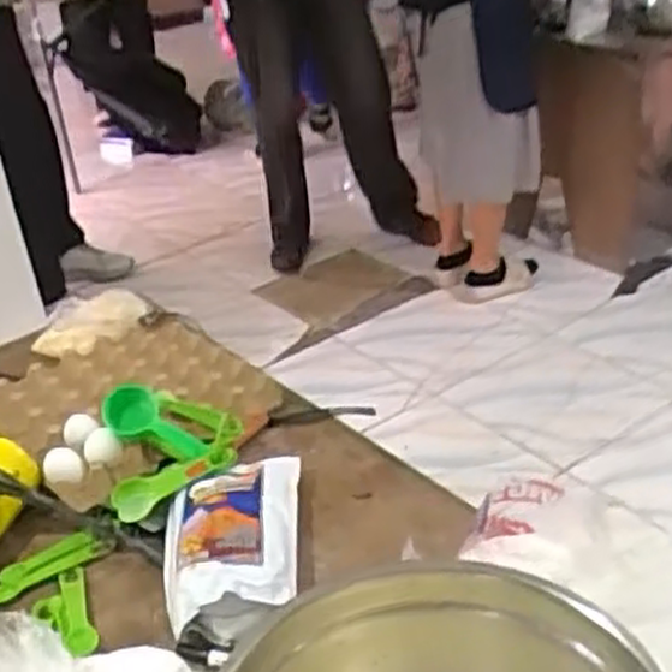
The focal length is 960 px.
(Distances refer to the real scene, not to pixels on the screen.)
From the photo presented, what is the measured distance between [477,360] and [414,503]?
138.9cm

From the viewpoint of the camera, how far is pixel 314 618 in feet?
1.92

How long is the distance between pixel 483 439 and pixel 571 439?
0.622 feet

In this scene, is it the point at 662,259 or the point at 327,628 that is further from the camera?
the point at 662,259

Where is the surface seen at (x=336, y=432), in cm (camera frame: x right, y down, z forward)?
(0.0, 11.1, 110.5)

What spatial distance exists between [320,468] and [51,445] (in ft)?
0.97

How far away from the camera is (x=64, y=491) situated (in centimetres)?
102.3

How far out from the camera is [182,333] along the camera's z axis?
1268 millimetres

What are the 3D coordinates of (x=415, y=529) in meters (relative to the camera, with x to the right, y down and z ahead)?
(0.082, 0.199, 0.979)

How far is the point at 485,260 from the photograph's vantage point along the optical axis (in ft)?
8.57

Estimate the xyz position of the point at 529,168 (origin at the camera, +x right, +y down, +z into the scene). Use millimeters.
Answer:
(513, -442, 2574)

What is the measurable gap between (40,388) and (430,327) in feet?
4.88

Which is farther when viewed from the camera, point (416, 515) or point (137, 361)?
point (137, 361)

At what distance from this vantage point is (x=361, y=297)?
270.3 cm

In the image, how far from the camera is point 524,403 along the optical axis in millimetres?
2183

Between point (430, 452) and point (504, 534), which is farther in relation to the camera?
point (430, 452)

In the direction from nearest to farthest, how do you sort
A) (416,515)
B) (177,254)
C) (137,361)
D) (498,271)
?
(416,515) < (137,361) < (498,271) < (177,254)

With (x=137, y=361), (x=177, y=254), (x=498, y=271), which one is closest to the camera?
(x=137, y=361)

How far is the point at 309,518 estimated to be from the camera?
40.13 inches

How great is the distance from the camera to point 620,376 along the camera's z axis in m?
2.25

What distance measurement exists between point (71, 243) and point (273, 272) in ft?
1.87

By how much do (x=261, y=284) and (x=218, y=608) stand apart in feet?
6.57

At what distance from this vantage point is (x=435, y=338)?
2473mm
